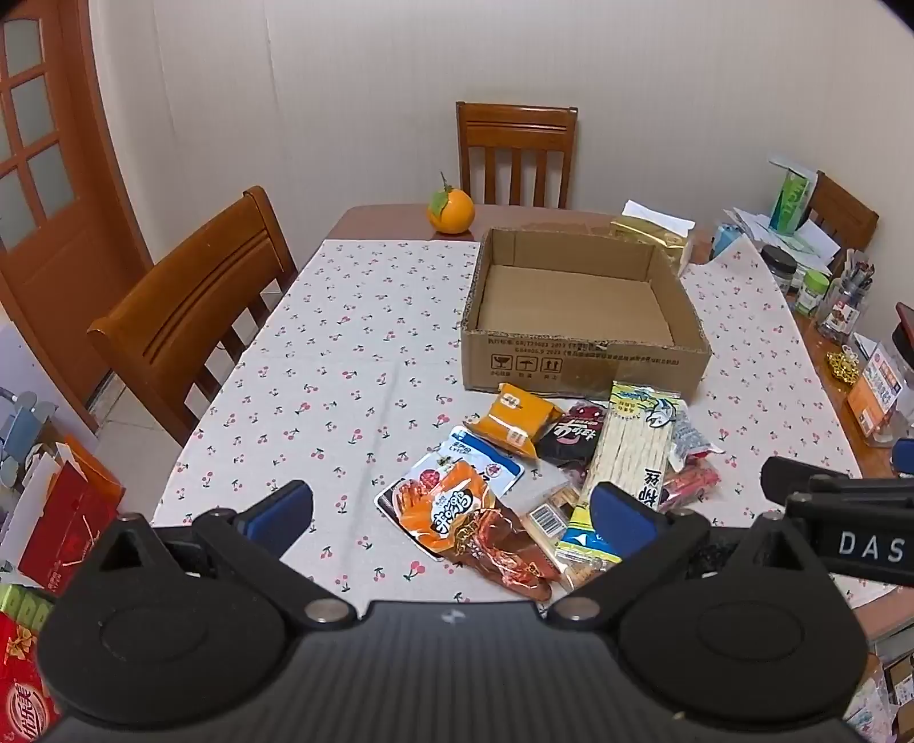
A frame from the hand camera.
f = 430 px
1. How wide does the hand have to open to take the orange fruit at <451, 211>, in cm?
8.0 centimetres wide.
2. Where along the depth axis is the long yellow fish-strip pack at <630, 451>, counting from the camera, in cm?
33.4 centimetres, roughly.
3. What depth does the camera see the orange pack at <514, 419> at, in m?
About 0.379 metres.
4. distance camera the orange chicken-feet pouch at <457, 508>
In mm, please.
The camera is 336 millimetres from the orange chicken-feet pouch at <457, 508>.
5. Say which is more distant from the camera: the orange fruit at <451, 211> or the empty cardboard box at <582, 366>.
The orange fruit is farther.
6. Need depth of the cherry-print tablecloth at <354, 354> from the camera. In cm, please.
Its depth is about 49.0 centimetres.
